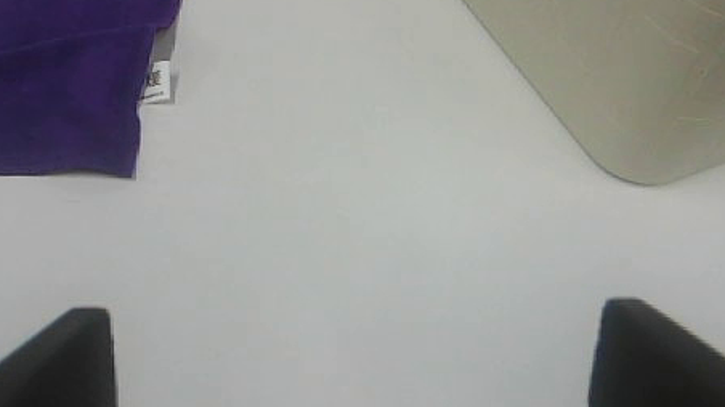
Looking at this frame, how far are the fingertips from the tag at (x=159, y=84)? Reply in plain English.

Roughly 0.376 metres.

